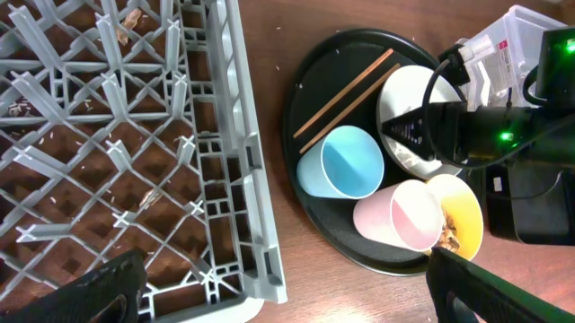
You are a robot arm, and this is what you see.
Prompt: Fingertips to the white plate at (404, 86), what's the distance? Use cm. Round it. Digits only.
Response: 44

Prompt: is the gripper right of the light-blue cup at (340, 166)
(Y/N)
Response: N

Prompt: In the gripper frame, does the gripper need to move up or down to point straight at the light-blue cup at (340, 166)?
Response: down

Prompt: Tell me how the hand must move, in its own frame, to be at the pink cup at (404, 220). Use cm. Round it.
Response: right: 15; down: 16; forward: 23

